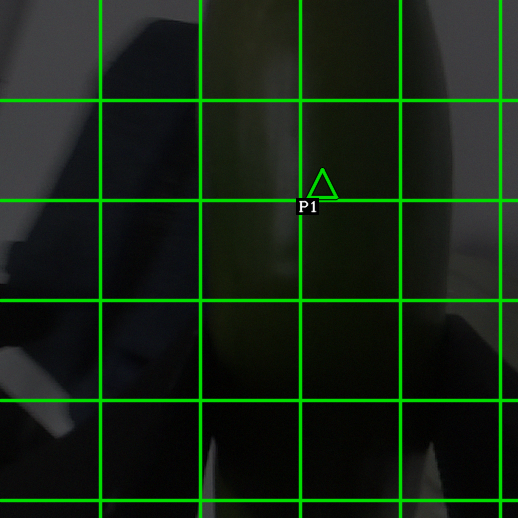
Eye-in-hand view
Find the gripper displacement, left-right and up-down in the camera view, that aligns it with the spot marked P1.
left: 0.1cm, then up: 4.7cm
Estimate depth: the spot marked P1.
8.2cm
